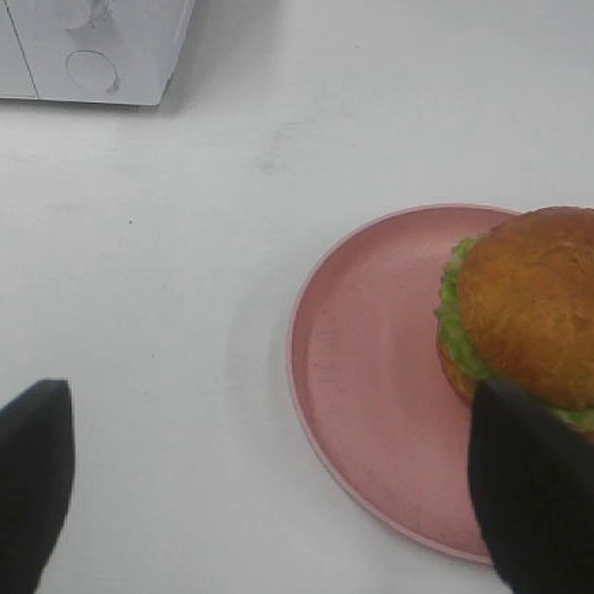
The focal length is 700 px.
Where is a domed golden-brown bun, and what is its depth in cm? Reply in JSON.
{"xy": [569, 304], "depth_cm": 30.2}
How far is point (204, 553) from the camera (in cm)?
33.4
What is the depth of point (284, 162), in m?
0.505
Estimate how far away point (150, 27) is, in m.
0.476
